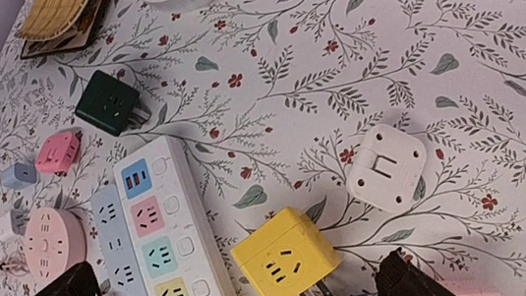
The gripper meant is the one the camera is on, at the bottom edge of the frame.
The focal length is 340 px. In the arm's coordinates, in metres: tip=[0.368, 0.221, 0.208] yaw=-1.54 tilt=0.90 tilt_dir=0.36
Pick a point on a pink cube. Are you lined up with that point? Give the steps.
Pink cube: pixel (59, 152)
Spot straight below the gripper: (315, 257)
Error right in the picture ≈ -0.319 m
Error up in the picture ≈ 0.121 m
Picture right, in the arm's axes = (cos(yaw), sin(yaw)) = (cos(-1.54), sin(-1.54)) = (0.031, -1.000)
Picture up, in the arm's axes = (-sin(yaw), cos(yaw)) = (1.000, 0.031)
Move = error right * picture right + error up * picture up = -0.319 * (0.031, -1.000) + 0.121 * (1.000, 0.031) = (0.111, 0.323) m
Target = tip + move = (0.368, 0.221) + (0.111, 0.323) = (0.479, 0.544) m
Distance to move = sqrt(0.111^2 + 0.323^2) = 0.342 m
Lined up (within 0.02 m)? 0.342 >= 0.02, so no
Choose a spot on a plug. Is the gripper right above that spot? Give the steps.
Plug: pixel (286, 256)
Spot straight below the gripper: (315, 257)
Error right in the picture ≈ -0.021 m
Error up in the picture ≈ 0.003 m
Picture right, in the arm's axes = (cos(yaw), sin(yaw)) = (cos(-1.54), sin(-1.54)) = (0.031, -1.000)
Picture up, in the arm's axes = (-sin(yaw), cos(yaw)) = (1.000, 0.031)
Move = error right * picture right + error up * picture up = -0.021 * (0.031, -1.000) + 0.003 * (1.000, 0.031) = (0.002, 0.021) m
Target = tip + move = (0.368, 0.221) + (0.002, 0.021) = (0.370, 0.242) m
Distance to move = sqrt(0.002^2 + 0.021^2) = 0.021 m
Lined up (within 0.02 m)? 0.021 >= 0.02, so no
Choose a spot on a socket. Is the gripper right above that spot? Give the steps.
Socket: pixel (172, 295)
Spot straight below the gripper: (315, 257)
Error right in the picture ≈ -0.135 m
Error up in the picture ≈ -0.037 m
Picture right, in the arm's axes = (cos(yaw), sin(yaw)) = (cos(-1.54), sin(-1.54)) = (0.031, -1.000)
Picture up, in the arm's axes = (-sin(yaw), cos(yaw)) = (1.000, 0.031)
Move = error right * picture right + error up * picture up = -0.135 * (0.031, -1.000) + (-0.037) * (1.000, 0.031) = (-0.041, 0.134) m
Target = tip + move = (0.368, 0.221) + (-0.041, 0.134) = (0.327, 0.355) m
Distance to move = sqrt((-0.041)^2 + 0.134^2) = 0.140 m
Lined up (within 0.02 m)? 0.140 >= 0.02, so no
